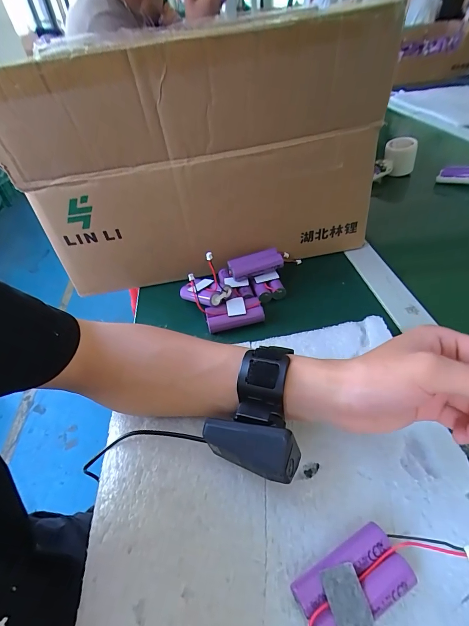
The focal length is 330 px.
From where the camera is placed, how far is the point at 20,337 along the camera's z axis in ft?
0.860

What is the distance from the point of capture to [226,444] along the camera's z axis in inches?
9.60

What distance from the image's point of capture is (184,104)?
1.021 feet

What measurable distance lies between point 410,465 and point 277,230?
12.31 inches

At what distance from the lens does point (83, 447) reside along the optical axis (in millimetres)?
1078

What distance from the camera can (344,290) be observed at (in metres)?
0.423

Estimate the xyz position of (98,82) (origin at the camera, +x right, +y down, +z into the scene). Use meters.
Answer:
(-0.120, -0.204, 0.292)

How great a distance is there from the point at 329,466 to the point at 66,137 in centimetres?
37.6

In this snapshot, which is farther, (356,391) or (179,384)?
(179,384)

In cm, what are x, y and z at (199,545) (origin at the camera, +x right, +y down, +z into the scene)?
(-2.4, 15.7, 22.4)

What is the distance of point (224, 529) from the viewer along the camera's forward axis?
230 millimetres

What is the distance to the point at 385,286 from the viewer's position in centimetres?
42.0

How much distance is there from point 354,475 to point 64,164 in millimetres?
390

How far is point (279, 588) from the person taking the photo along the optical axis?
0.205 meters

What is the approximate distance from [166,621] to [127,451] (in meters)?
0.118

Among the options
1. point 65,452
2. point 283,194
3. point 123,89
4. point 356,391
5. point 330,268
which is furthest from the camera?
point 65,452

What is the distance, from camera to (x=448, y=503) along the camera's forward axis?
8.97 inches

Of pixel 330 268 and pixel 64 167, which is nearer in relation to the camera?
pixel 64 167

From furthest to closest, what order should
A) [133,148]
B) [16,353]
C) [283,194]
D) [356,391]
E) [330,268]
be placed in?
[330,268], [283,194], [133,148], [16,353], [356,391]

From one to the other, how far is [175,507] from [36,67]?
0.367 metres

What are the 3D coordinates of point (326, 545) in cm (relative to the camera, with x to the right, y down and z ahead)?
(6.1, 15.3, 21.9)

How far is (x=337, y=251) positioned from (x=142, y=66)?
32.2cm
